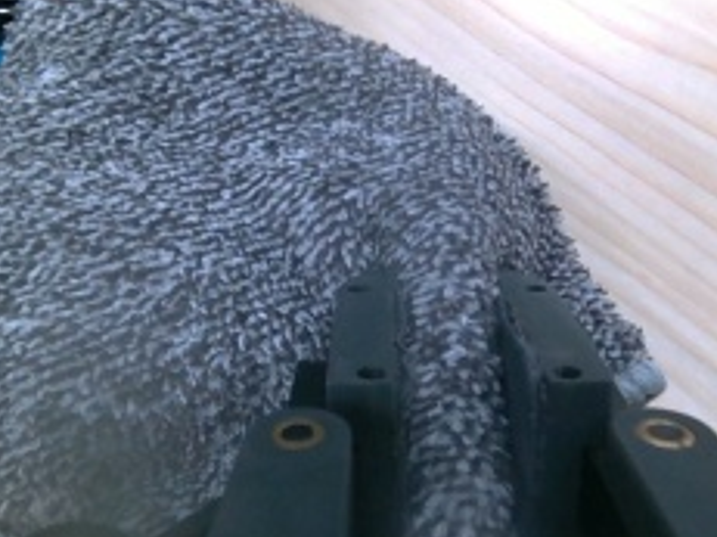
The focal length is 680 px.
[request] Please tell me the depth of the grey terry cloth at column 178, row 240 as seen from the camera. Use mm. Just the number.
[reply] 91
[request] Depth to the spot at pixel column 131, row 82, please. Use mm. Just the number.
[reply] 102
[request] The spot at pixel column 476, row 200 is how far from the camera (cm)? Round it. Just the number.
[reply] 9
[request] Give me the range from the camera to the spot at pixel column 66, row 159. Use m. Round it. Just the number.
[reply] 0.10
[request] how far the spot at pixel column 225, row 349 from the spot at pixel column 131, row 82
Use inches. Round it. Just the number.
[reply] 2
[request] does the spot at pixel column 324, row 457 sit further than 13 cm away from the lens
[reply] No
